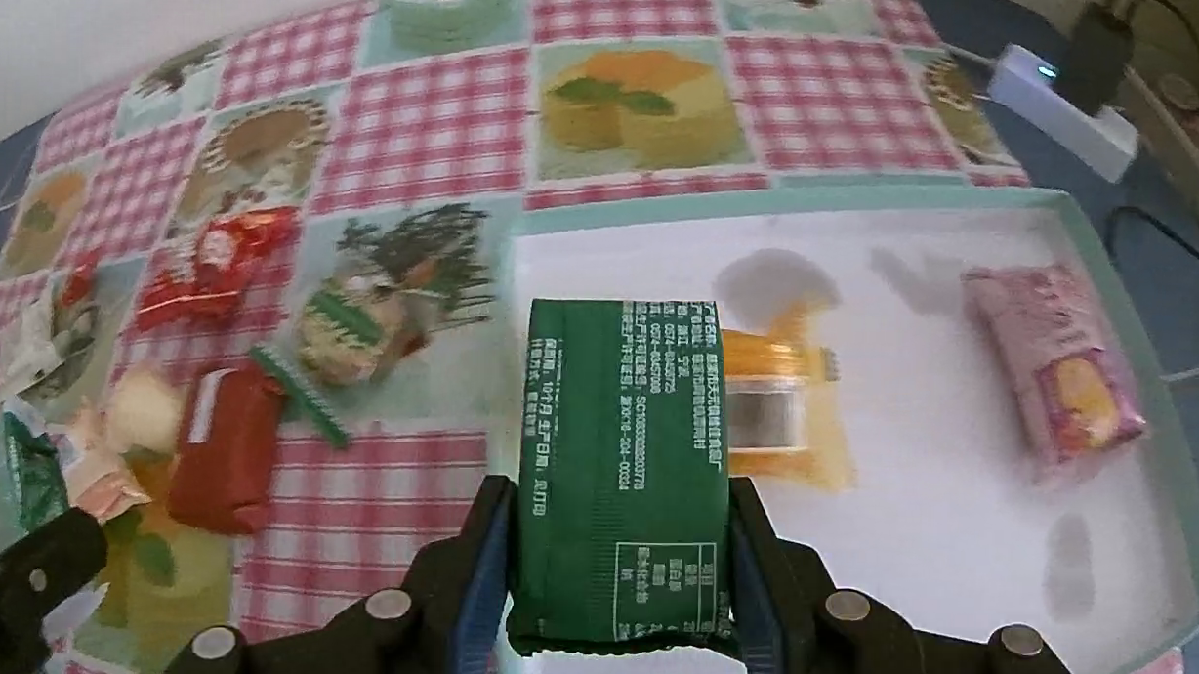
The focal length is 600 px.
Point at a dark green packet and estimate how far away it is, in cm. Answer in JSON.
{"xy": [624, 471], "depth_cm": 10.9}
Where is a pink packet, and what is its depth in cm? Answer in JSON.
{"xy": [1074, 387], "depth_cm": 18.8}
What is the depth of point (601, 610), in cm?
9.8
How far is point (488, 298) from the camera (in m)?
0.265
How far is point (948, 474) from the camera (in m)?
0.210
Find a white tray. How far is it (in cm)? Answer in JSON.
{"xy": [949, 532], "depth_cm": 19.8}
